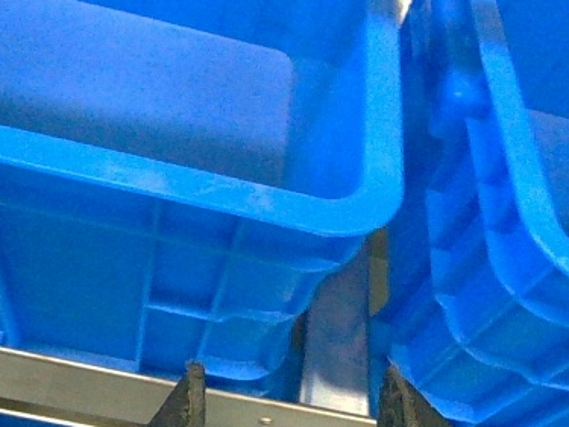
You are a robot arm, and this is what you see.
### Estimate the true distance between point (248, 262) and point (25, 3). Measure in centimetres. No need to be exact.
~36 cm.

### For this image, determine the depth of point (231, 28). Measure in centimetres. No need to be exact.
~50 cm.

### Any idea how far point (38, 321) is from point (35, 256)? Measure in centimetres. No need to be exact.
~6 cm.

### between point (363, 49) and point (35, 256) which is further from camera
Point (363, 49).

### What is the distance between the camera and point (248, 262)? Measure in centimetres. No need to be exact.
~22 cm.

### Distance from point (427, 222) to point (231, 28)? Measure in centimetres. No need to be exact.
~26 cm.

